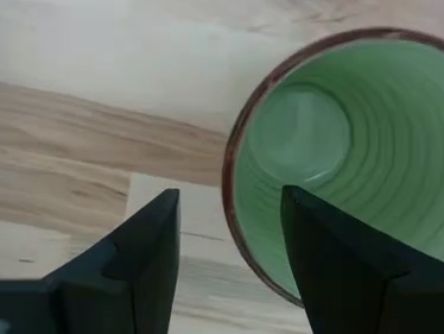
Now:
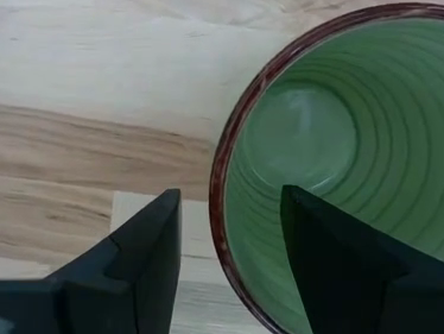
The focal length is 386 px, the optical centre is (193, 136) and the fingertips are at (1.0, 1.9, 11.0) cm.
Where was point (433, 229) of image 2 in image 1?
[406, 219]
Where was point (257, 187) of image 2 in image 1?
[262, 177]
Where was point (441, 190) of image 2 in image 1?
[417, 185]
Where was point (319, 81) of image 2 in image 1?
[321, 85]
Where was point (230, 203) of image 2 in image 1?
[238, 190]
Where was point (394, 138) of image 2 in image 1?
[382, 141]
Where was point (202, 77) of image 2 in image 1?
[217, 76]
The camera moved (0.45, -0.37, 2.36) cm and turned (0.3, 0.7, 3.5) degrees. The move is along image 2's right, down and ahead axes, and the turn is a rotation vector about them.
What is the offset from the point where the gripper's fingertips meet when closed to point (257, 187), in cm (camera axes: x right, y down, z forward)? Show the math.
In image 1: (262, 177)
Lens distortion: small
Corrected for the turn = (262, 177) rotated by (-0.3, -0.7, -3.5) degrees = (260, 175)
Shift in y = 175 - 187 = -12 px
Pixels from centre = 175 - 136 = 39 px
Depth = (focal length * move down - pixels from centre * move ahead) / shift = (386 * (-0.37) - 39 * 2.36) / (-12) = (-142.82 - 92.04) / (-12) = -234.86 / (-12) = 19.6 cm
Right of the camera = (x - centre x) * depth / focal length = (257 - 193) * 19.6 / 386 = 3.2 cm
Down from the camera = (y - centre y) * depth / focal length = (187 - 136) * 19.6 / 386 = 2.6 cm
From the fingertips = (right, down, depth) - fingertips = (3.2, 2.6, 19.6) - (1.0, 1.9, 11.0) = (2.2, 0.7, 8.6) cm
Would the fingertips close on that exact spot? no
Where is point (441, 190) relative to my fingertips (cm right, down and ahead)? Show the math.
In image 1: (417, 185)
Lens distortion: small
Corrected for the turn = (417, 185) rotated by (-0.3, -0.7, -3.5) degrees = (413, 173)
Shift in x = 413 - 441 = -28 px
Pixels from centre = 413 - 193 = 220 px
Depth = (focal length * move right - pixels from centre * move ahead) / shift = (386 * 0.45 - 220 * 2.36) / (-28) = (173.7 - 519.2) / (-28) = -345.5 / (-28) = 12.3 cm
Right of the camera = (x - centre x) * depth / focal length = (441 - 193) * 12.3 / 386 = 7.9 cm
Down from the camera = (y - centre y) * depth / focal length = (190 - 136) * 12.3 / 386 = 1.7 cm
From the fingertips = (right, down, depth) - fingertips = (7.9, 1.7, 12.3) - (1.0, 1.9, 11.0) = (6.9, -0.2, 1.3) cm
Would the fingertips close on that exact spot? no
